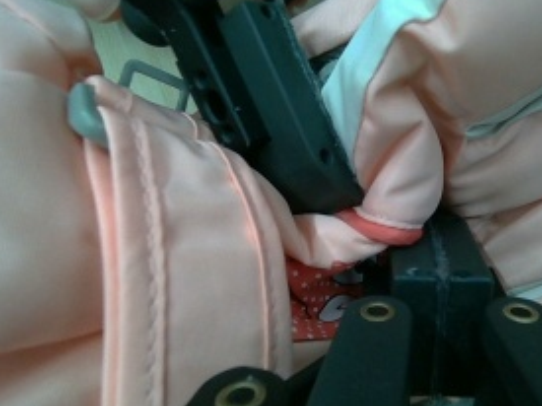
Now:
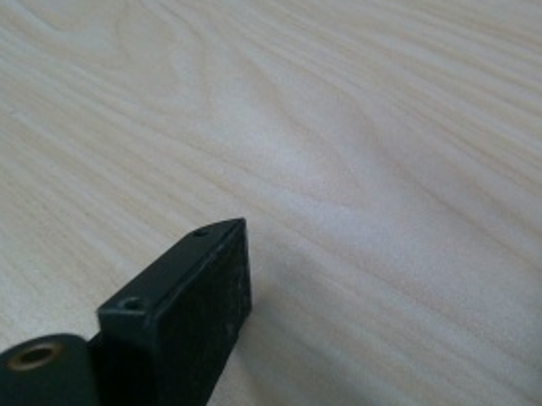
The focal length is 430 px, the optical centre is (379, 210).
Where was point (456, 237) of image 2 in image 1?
out of view
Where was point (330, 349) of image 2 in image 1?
out of view
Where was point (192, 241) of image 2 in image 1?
on the gripper
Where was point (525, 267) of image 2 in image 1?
out of view
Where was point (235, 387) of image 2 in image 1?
out of view
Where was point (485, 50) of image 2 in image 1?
out of view
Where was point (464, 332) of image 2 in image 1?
out of view
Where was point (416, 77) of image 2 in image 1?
out of view
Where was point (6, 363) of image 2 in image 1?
on the gripper
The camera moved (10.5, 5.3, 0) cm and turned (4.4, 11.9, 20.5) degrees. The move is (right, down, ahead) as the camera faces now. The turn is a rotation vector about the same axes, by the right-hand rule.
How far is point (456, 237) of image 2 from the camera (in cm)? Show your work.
Match in image 1: out of view, so can't triangulate
Depth ≈ 11.1 cm
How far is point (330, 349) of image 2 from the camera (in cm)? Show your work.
Match in image 1: out of view, so can't triangulate
Depth ≈ 9.7 cm
